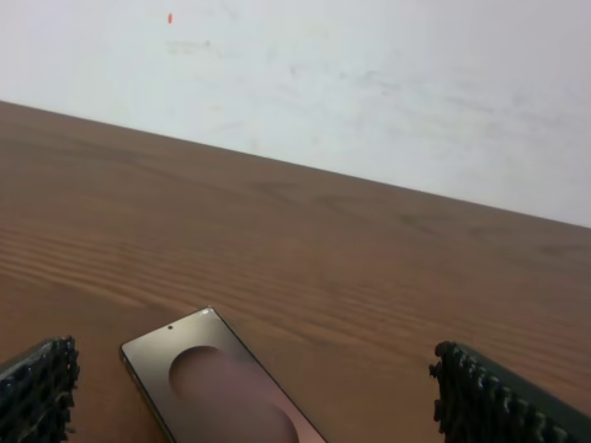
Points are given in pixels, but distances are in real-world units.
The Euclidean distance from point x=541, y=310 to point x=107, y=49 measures 632 millimetres.
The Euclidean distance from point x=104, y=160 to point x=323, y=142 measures 310 millimetres.
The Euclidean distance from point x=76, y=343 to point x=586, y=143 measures 694 millimetres.
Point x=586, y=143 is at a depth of 605 millimetres.
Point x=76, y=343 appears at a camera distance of 269 millimetres.
